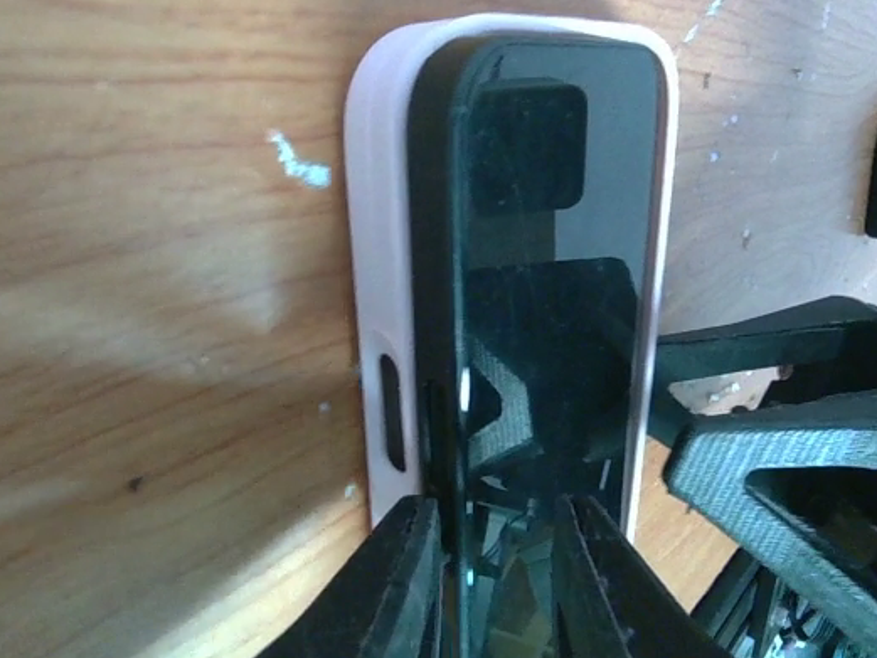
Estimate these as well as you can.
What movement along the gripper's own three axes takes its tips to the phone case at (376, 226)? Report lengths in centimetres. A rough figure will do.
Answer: left by 2, then up by 4, then forward by 1
